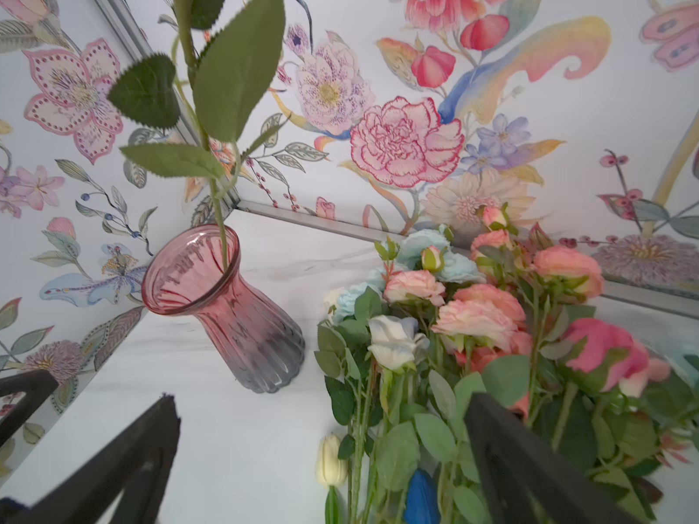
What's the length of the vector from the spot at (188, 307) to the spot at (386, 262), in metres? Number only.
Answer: 0.259
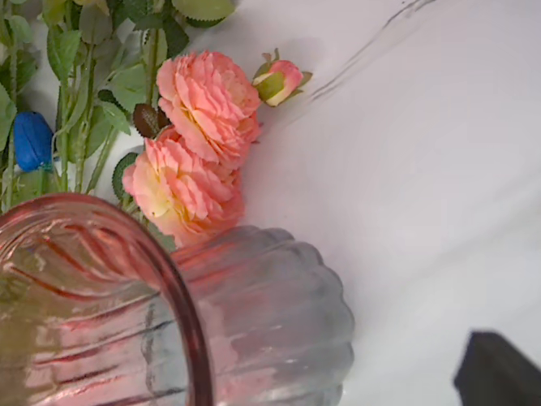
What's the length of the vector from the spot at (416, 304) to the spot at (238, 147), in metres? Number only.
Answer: 0.127
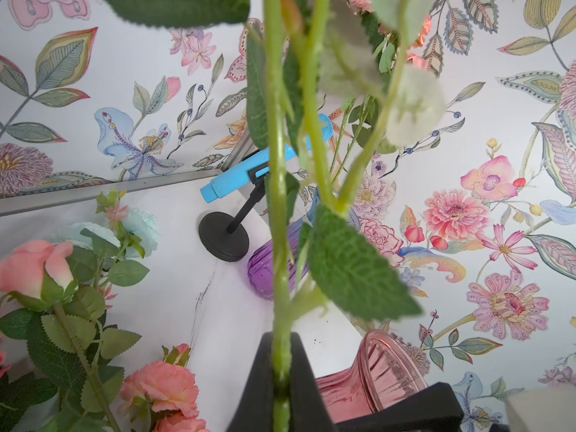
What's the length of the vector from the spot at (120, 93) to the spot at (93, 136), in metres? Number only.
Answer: 0.073
